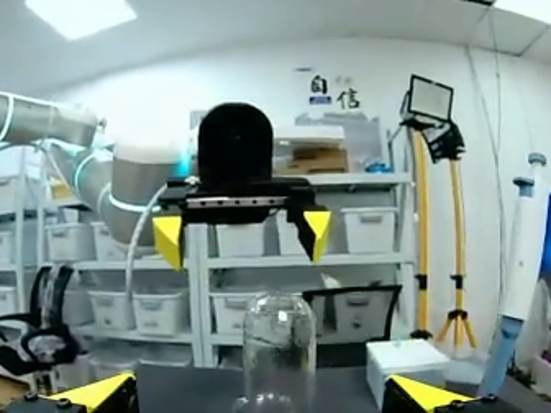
Q: depth of the spot at pixel 281,272
Give it in m. Round it. Reply in plain English.
A: 2.1 m or so.
Q: Estimate the true distance between the spot at pixel 171,349 and the spot at pixel 164,51. Give it in m. Round it. Reply in plain English.
A: Around 2.3 m.
Q: What is the depth value of the spot at pixel 164,51? Give it in m. Round it. Reply in plain English.
A: Close to 2.5 m.
Q: Let me know the depth of the spot at pixel 379,51. Give it in m. Round it. Reply in plain English.
A: Somewhere near 2.4 m.
Q: Find how much deeper the spot at pixel 171,349 is than the spot at pixel 59,361 in this image. Give it in m. Round it. Reply in plain English.
A: I'd say 0.6 m.
Q: what is distance of the spot at pixel 217,79 to the camera
Give it in m. Round it. Reply in plain English.
A: Maybe 2.5 m.
Q: How far is the spot at pixel 304,58 from me, looking through this camera? Give it in m. Round it. Reply in plain English.
A: I'd say 2.5 m.
